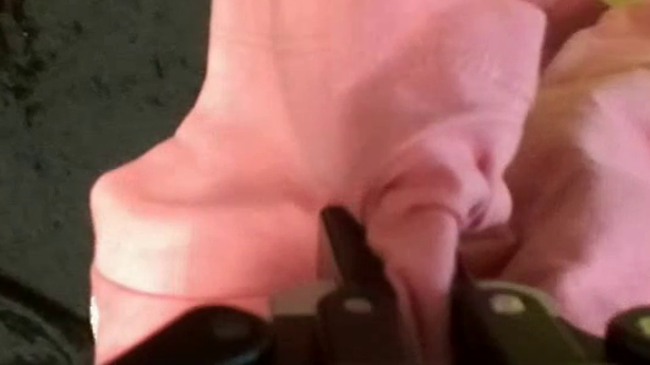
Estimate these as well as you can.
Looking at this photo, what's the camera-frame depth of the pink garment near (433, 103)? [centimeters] about 16.7 centimetres
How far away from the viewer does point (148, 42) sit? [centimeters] about 36.8 centimetres
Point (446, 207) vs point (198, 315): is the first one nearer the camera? no
